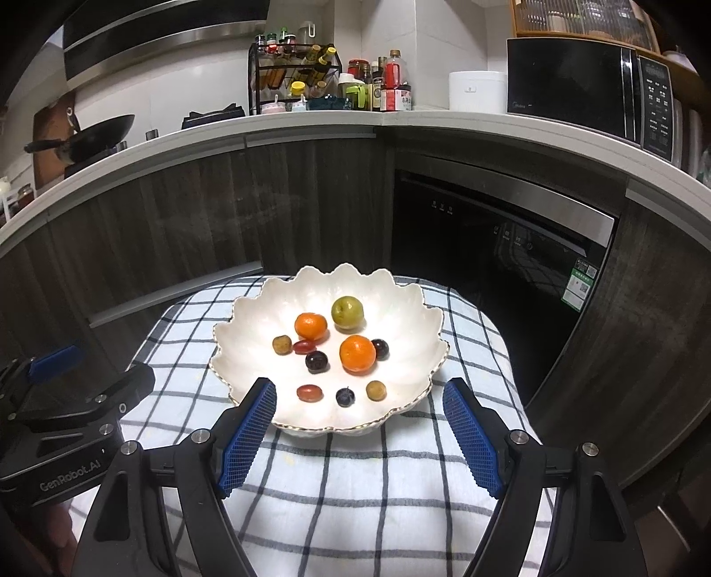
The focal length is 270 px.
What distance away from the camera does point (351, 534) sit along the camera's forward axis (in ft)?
0.594

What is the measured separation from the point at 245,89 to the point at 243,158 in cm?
63.8

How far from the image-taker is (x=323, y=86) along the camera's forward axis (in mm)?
746

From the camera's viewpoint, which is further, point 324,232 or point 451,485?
point 324,232

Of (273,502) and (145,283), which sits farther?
(145,283)

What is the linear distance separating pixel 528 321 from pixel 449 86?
0.771m

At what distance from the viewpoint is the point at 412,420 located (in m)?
0.285

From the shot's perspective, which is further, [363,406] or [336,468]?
[363,406]

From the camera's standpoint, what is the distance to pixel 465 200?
535mm

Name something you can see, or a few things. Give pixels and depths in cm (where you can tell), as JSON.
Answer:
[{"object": "black microwave oven", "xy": [591, 88]}, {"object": "built-in black dishwasher", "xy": [489, 248], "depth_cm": 52.5}, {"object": "black wire spice rack", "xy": [293, 79]}, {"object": "curved white countertop", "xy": [311, 119], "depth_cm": 54.9}, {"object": "black wok", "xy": [98, 133]}]

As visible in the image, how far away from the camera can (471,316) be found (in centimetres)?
42.8

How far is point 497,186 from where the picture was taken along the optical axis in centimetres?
44.5

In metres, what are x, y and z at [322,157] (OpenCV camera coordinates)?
(-0.097, -0.393, 0.641)

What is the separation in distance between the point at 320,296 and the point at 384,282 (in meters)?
0.103

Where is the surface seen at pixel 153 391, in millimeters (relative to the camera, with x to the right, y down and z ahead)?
(-291, 121, 294)

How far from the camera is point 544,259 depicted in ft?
1.335

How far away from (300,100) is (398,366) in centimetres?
91.8

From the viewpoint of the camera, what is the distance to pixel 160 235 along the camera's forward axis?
0.534 m
